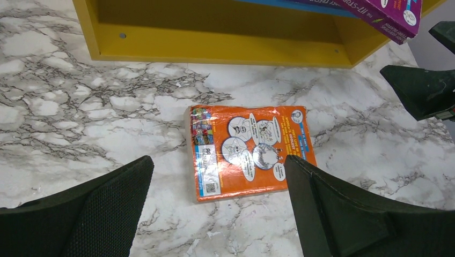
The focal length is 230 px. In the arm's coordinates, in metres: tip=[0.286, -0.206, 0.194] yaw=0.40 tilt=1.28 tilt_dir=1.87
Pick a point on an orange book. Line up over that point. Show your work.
Orange book: at (242, 139)
Spot straight below the gripper: (177, 194)
Error right in the image ~ 0.082 m
Error up in the image ~ 0.077 m
Image right, in the arm's axes = (cos(yaw), sin(yaw)) = (cos(0.40), sin(0.40)) = (0.921, 0.389)
Image up, in the arm's axes = (-sin(yaw), cos(yaw)) = (-0.389, 0.921)
Move = error right * image right + error up * image up = 0.082 * (0.921, 0.389) + 0.077 * (-0.389, 0.921) = (0.046, 0.103) m
New position = tip + move = (0.286, -0.206) + (0.046, 0.103) = (0.332, -0.103) m
Length of the move = sqrt(0.046**2 + 0.103**2) = 0.113 m
Lined up before moving (within 0.02 m)? 0.113 >= 0.02, so no
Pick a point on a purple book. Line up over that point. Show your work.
Purple book: at (392, 15)
Spot straight below the gripper: (177, 194)
Error right in the image ~ 0.224 m
Error up in the image ~ 0.204 m
Image right, in the arm's axes = (cos(yaw), sin(yaw)) = (cos(0.40), sin(0.40)) = (0.921, 0.389)
Image up, in the arm's axes = (-sin(yaw), cos(yaw)) = (-0.389, 0.921)
Move = error right * image right + error up * image up = 0.224 * (0.921, 0.389) + 0.204 * (-0.389, 0.921) = (0.127, 0.275) m
New position = tip + move = (0.286, -0.206) + (0.127, 0.275) = (0.413, 0.069) m
Length of the move = sqrt(0.127**2 + 0.275**2) = 0.303 m
Lined up before moving (within 0.02 m)? 0.303 >= 0.02, so no
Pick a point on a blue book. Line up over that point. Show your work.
Blue book: at (330, 10)
Spot straight below the gripper: (177, 194)
Error right in the image ~ 0.171 m
Error up in the image ~ 0.238 m
Image right, in the arm's axes = (cos(yaw), sin(yaw)) = (cos(0.40), sin(0.40)) = (0.921, 0.389)
Image up, in the arm's axes = (-sin(yaw), cos(yaw)) = (-0.389, 0.921)
Move = error right * image right + error up * image up = 0.171 * (0.921, 0.389) + 0.238 * (-0.389, 0.921) = (0.065, 0.286) m
New position = tip + move = (0.286, -0.206) + (0.065, 0.286) = (0.351, 0.080) m
Length of the move = sqrt(0.065**2 + 0.286**2) = 0.293 m
Lined up before moving (within 0.02 m)? 0.293 >= 0.02, so no
